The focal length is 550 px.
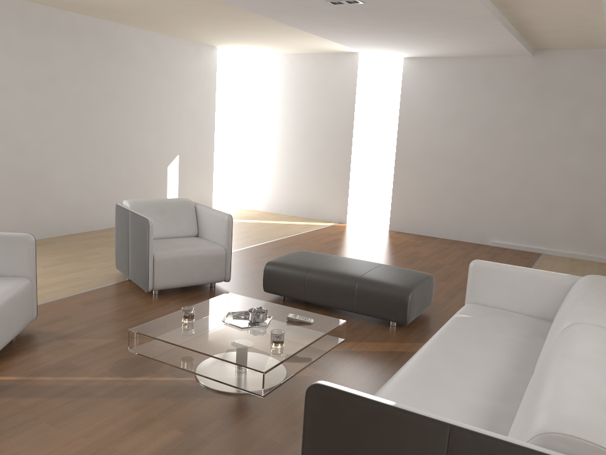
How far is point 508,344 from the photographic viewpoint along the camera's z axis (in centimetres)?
296

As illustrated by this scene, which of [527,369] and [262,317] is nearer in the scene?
[527,369]

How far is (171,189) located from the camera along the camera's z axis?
816 cm

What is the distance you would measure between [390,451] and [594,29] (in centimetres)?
547

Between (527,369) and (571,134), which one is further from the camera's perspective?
(571,134)

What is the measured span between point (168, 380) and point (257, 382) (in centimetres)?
64

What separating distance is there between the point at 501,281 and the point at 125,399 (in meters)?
2.35

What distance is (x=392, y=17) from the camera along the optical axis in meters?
5.20

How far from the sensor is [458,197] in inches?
305

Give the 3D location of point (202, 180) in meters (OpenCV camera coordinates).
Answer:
(-1.58, -0.74, 8.75)

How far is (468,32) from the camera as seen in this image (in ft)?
18.8

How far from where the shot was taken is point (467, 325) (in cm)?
318

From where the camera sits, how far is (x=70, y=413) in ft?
8.94

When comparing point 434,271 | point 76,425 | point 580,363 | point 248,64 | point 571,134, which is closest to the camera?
point 580,363

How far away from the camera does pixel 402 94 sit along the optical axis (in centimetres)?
796

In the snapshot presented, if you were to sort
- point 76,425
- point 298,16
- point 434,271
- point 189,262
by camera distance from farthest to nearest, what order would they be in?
point 434,271 > point 298,16 > point 189,262 > point 76,425

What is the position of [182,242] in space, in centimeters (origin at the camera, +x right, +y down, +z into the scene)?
(-107, 13, 494)

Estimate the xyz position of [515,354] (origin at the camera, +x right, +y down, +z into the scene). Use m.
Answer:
(1.08, 0.65, 2.83)

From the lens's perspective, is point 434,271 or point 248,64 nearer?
point 434,271

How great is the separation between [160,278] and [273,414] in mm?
2045

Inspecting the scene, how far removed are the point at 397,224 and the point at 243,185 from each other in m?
2.83

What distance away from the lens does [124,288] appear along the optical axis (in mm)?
4753

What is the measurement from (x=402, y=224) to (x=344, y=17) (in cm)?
365
